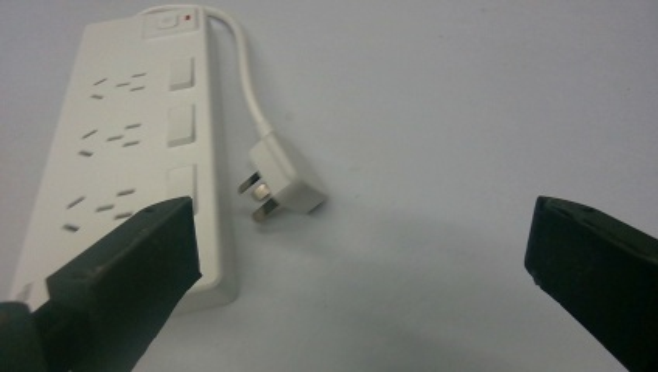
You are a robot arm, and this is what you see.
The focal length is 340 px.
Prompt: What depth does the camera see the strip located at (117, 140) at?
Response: 17.8 centimeters from the camera.

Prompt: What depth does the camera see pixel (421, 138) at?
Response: 20.2 centimeters from the camera.

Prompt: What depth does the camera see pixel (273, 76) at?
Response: 23.7 centimeters from the camera.

